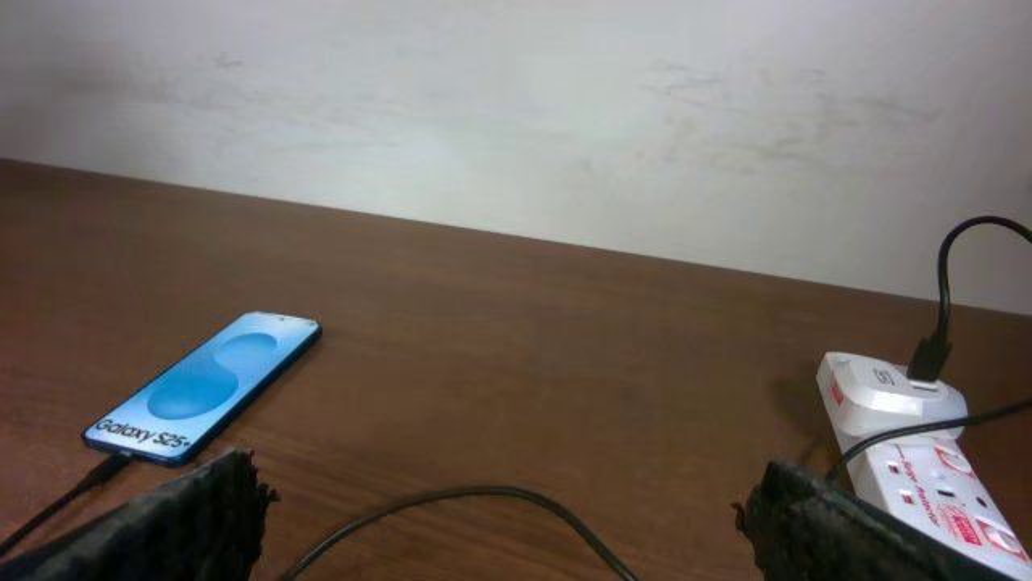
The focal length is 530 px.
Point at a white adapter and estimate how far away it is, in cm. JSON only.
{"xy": [911, 473], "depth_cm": 30.2}
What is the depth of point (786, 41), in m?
0.487
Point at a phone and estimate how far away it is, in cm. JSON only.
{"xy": [163, 426], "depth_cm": 32.6}
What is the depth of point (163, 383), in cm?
36.3
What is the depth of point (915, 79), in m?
0.475
